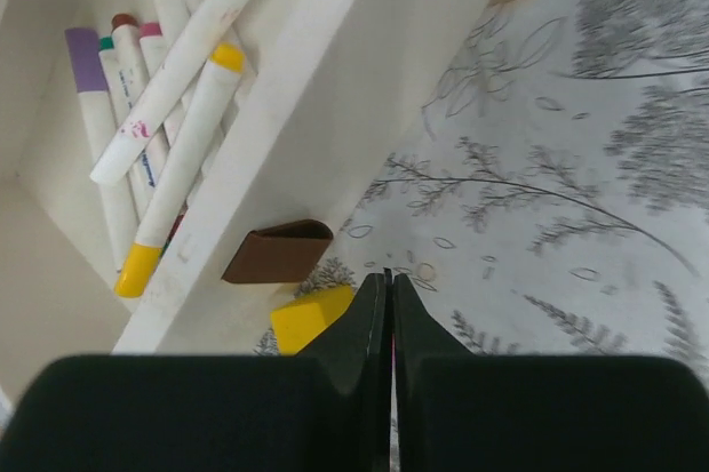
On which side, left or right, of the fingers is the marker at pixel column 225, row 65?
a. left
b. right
a
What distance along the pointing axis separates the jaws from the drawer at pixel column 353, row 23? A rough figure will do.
1 inch.
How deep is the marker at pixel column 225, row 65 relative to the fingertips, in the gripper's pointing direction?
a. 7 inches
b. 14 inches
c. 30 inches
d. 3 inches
d
